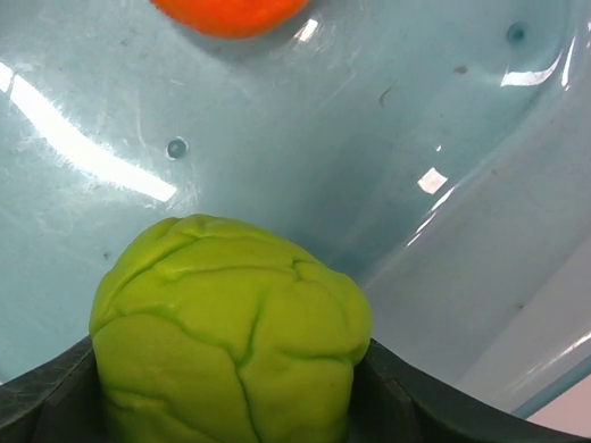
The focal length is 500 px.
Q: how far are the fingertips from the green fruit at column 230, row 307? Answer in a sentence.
The green fruit at column 230, row 307 sits 47 millimetres from the gripper's fingertips.
